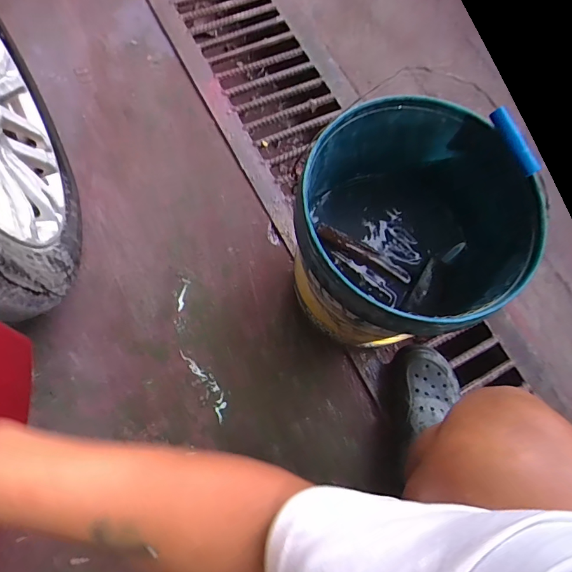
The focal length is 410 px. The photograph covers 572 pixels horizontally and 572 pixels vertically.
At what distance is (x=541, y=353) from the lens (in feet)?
2.701

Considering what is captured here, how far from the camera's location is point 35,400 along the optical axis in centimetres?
72.5

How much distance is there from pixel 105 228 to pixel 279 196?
360mm

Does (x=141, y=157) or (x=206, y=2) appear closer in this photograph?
(x=141, y=157)

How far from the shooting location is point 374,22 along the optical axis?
3.592 ft

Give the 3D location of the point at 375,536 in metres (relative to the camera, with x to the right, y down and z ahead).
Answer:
(0.056, 0.155, 0.255)

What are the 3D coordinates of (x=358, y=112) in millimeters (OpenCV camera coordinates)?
(98, -232, 551)

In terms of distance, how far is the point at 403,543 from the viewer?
24.2 centimetres

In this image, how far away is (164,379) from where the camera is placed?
75.3 cm

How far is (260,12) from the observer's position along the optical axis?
42.30 inches

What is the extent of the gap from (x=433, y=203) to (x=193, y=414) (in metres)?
0.589

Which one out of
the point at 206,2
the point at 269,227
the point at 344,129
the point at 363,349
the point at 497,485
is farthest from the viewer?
the point at 206,2

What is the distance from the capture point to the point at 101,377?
0.744 m

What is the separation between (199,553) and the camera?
0.968 ft

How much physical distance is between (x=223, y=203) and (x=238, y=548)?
2.197 ft

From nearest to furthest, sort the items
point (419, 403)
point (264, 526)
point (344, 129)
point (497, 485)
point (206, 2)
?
point (497, 485) → point (264, 526) → point (344, 129) → point (419, 403) → point (206, 2)

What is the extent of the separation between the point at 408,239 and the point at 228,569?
53.0 cm

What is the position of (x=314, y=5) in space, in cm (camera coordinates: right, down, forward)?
(7.4, -73.7, 107.8)

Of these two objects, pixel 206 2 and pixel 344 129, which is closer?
pixel 344 129

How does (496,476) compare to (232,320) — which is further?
(232,320)

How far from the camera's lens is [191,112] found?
3.031 ft

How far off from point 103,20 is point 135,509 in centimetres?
111.6

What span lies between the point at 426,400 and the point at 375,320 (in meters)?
0.278
